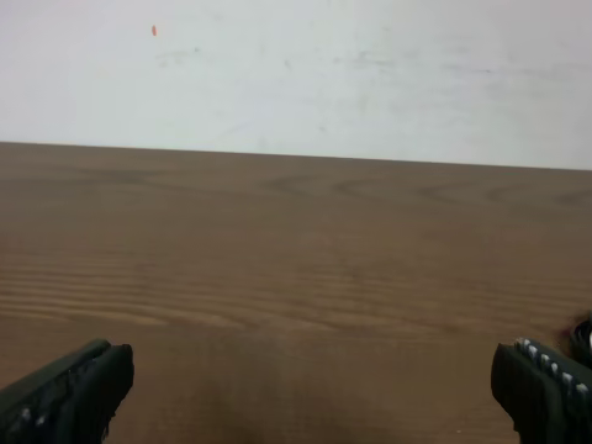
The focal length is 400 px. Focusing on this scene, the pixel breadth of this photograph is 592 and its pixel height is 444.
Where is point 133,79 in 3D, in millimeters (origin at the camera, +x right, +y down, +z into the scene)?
(-226, -200, 571)

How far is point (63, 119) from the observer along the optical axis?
604 mm

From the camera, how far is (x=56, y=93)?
1.919 ft

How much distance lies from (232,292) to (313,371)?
0.349ft

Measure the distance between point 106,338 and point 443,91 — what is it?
512 millimetres

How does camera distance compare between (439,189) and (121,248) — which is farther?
(439,189)

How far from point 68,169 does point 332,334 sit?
17.36 inches

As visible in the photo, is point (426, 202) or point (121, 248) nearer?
point (121, 248)

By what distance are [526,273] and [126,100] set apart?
0.561 meters

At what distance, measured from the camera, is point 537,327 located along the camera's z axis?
0.327 meters

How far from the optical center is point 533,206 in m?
0.503

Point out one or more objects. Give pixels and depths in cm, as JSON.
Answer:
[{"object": "pale wall", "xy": [313, 62], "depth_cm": 54.6}]

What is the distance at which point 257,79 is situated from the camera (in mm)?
562

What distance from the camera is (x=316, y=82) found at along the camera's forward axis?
56.0 centimetres

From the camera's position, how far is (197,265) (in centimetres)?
38.6

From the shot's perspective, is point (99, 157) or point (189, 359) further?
point (99, 157)

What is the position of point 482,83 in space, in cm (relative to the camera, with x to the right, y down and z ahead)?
(26.4, -19.6, 55.0)

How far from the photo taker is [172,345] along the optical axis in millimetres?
306
